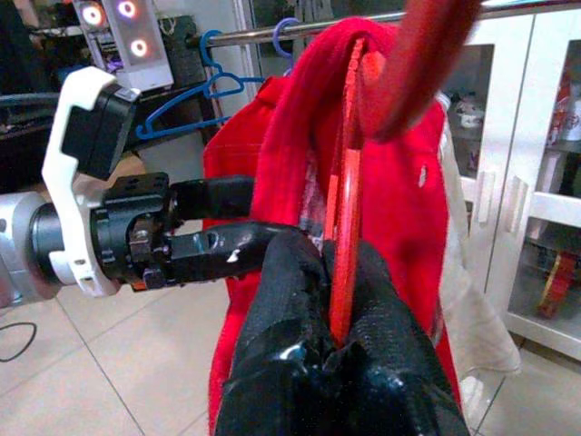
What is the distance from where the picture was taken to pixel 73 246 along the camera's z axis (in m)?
0.18

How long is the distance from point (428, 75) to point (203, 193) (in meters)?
0.20

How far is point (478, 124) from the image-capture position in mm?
823

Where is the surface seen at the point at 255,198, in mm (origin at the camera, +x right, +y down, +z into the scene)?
(-21, -9, 213)

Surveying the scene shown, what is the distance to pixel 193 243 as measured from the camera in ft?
0.60

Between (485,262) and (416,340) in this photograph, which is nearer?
(416,340)

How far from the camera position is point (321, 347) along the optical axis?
5.8 cm

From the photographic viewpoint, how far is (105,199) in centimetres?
18.6

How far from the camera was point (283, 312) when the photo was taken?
2.46 inches

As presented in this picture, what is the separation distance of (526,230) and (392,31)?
83.6 centimetres

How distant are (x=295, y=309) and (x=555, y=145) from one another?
84.8 cm

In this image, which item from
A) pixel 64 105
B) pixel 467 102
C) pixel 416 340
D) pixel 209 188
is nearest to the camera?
pixel 416 340

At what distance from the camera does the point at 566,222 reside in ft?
2.42

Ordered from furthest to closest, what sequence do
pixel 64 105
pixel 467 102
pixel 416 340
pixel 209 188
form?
pixel 467 102 → pixel 209 188 → pixel 64 105 → pixel 416 340

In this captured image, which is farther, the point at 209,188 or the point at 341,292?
the point at 209,188

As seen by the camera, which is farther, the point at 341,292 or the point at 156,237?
the point at 156,237

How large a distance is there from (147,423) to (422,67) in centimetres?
108.5

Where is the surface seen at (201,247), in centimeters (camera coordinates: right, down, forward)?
(-4.5, 1.7, 18.1)

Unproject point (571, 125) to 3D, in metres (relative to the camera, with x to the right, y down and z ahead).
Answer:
(0.544, -0.172, 0.704)

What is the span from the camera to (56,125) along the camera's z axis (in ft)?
0.53

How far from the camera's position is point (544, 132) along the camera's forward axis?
0.70 metres

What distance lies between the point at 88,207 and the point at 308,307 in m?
0.16

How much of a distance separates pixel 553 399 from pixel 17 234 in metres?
1.11
